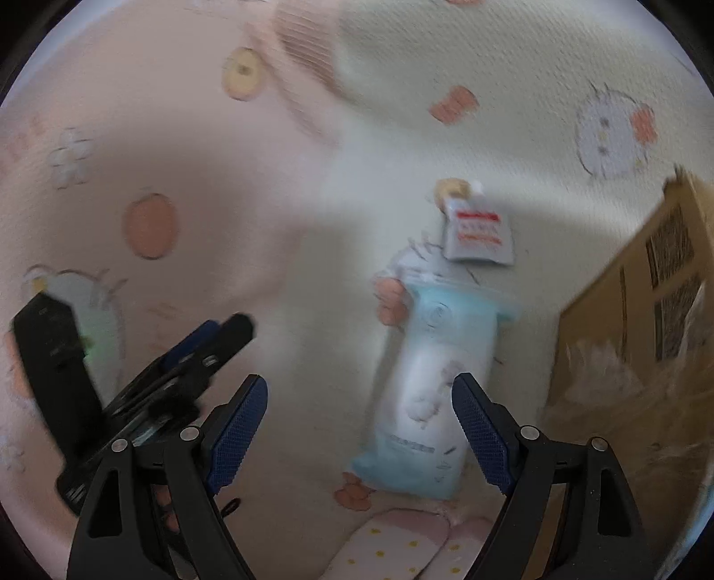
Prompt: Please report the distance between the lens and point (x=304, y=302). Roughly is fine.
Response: 28 centimeters

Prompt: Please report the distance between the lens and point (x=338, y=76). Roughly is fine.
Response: 25 centimeters

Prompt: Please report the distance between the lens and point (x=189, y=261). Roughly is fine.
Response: 25 centimeters

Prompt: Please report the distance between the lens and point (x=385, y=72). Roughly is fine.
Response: 23 centimeters

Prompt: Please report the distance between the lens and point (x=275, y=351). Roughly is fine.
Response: 27 centimeters

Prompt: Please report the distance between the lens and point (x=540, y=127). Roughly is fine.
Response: 21 centimeters

